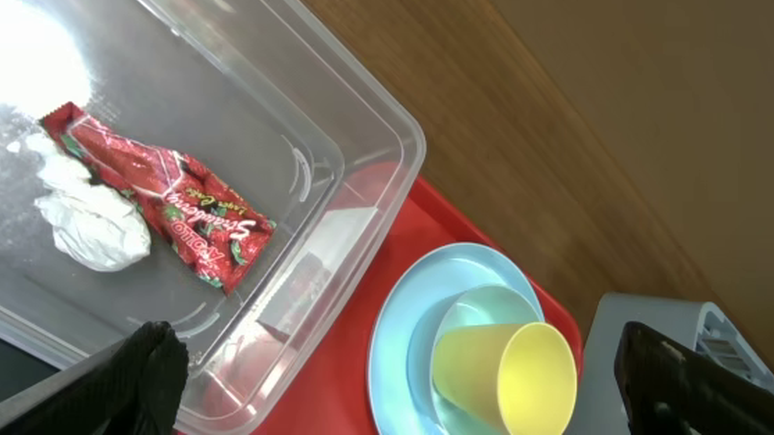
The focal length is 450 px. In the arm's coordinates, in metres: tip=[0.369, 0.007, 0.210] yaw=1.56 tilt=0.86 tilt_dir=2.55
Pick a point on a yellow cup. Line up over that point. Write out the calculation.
Yellow cup: at (503, 364)
Where the gripper would land: (204, 309)
Gap right in the picture ≈ 0.159 m
Gap up in the picture ≈ -0.031 m
Picture right, in the arm's axes = (cos(yaw), sin(yaw)) = (cos(1.56), sin(1.56)) = (0.011, 1.000)
Picture up, in the arm's axes = (-sin(yaw), cos(yaw)) = (-1.000, 0.011)
Move = gap right × picture right + gap up × picture up = 0.159 × (0.011, 1.000) + (-0.031) × (-1.000, 0.011) = (0.033, 0.159) m
Goal = tip + move = (0.369, 0.007) + (0.033, 0.159) = (0.402, 0.166) m
Distance to move = √(0.033² + 0.159²) = 0.162 m
Lined up already (within 0.02 m)? 0.162 ≥ 0.02, so no
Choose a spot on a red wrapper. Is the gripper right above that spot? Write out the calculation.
Red wrapper: at (216, 232)
Where the gripper would land: (204, 309)
Gap right in the picture ≈ 0.000 m
Gap up in the picture ≈ 0.045 m
Picture right, in the arm's axes = (cos(yaw), sin(yaw)) = (cos(1.56), sin(1.56)) = (0.011, 1.000)
Picture up, in the arm's axes = (-sin(yaw), cos(yaw)) = (-1.000, 0.011)
Move = gap right × picture right + gap up × picture up = 0.000 × (0.011, 1.000) + 0.045 × (-1.000, 0.011) = (-0.045, 0.000) m
Goal = tip + move = (0.369, 0.007) + (-0.045, 0.000) = (0.324, 0.007) m
Distance to move = √((-0.045)² + 0.000²) = 0.045 m
Lined up (within 0.02 m)? 0.045 ≥ 0.02, so no
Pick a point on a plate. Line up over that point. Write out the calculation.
Plate: at (460, 267)
Where the gripper would land: (204, 309)
Gap right in the picture ≈ 0.200 m
Gap up in the picture ≈ 0.033 m
Picture right, in the arm's axes = (cos(yaw), sin(yaw)) = (cos(1.56), sin(1.56)) = (0.011, 1.000)
Picture up, in the arm's axes = (-sin(yaw), cos(yaw)) = (-1.000, 0.011)
Move = gap right × picture right + gap up × picture up = 0.200 × (0.011, 1.000) + 0.033 × (-1.000, 0.011) = (-0.031, 0.200) m
Goal = tip + move = (0.369, 0.007) + (-0.031, 0.200) = (0.338, 0.207) m
Distance to move = √((-0.031)² + 0.200²) = 0.202 m
Lined up already (within 0.02 m)? 0.202 ≥ 0.02, so no
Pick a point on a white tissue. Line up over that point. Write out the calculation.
White tissue: at (102, 234)
Where the gripper would land: (204, 309)
Gap right in the picture ≈ -0.058 m
Gap up in the picture ≈ 0.037 m
Picture right, in the arm's axes = (cos(yaw), sin(yaw)) = (cos(1.56), sin(1.56)) = (0.011, 1.000)
Picture up, in the arm's axes = (-sin(yaw), cos(yaw)) = (-1.000, 0.011)
Move = gap right × picture right + gap up × picture up = -0.058 × (0.011, 1.000) + 0.037 × (-1.000, 0.011) = (-0.038, -0.058) m
Goal = tip + move = (0.369, 0.007) + (-0.038, -0.058) = (0.331, -0.051) m
Distance to move = √((-0.038)² + (-0.058)²) = 0.069 m
Lined up already (within 0.02 m)? 0.069 ≥ 0.02, so no
